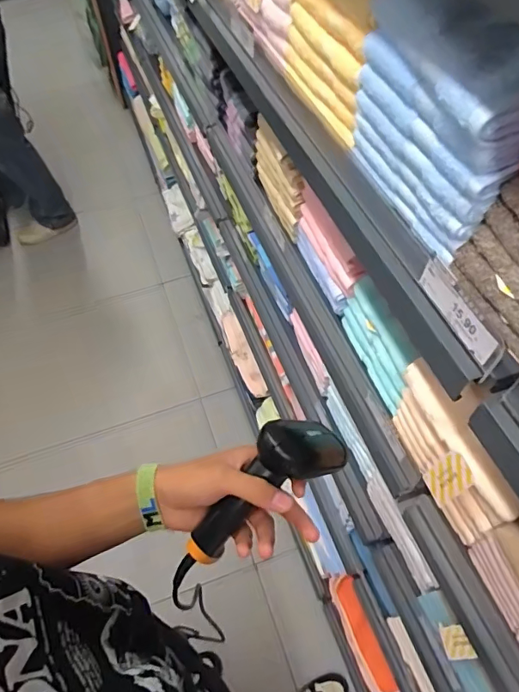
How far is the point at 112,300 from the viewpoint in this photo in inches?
81.15

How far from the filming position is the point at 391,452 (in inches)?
26.00

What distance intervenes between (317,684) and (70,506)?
43.04 inches

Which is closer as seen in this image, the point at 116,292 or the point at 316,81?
the point at 316,81

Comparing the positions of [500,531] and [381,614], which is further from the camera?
[381,614]

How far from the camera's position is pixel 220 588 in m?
1.405

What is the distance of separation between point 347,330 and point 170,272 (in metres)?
1.481

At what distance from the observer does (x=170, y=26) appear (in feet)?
4.449

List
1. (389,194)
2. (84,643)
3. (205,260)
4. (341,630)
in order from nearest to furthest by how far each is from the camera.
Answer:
(84,643), (389,194), (341,630), (205,260)

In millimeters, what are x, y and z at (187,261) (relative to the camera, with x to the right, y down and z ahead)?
(-300, -354, 2040)

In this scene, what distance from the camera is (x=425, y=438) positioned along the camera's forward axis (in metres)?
0.576

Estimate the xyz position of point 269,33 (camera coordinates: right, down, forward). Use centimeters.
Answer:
(1.4, -43.6, 68.0)

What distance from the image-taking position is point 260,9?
66.5 centimetres

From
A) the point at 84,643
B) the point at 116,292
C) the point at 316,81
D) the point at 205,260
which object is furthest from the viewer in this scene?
the point at 116,292

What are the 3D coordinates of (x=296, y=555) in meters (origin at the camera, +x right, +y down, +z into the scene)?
(0.109, 0.623, 1.452)

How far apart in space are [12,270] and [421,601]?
1.984m

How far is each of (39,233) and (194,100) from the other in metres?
1.285

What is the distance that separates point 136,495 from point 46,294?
1869 mm

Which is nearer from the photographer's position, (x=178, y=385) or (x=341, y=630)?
(x=341, y=630)

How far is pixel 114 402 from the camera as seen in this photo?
7.121 ft

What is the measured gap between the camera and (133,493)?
1.445ft

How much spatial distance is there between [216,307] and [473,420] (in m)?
1.421

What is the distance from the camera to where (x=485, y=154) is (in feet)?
1.181
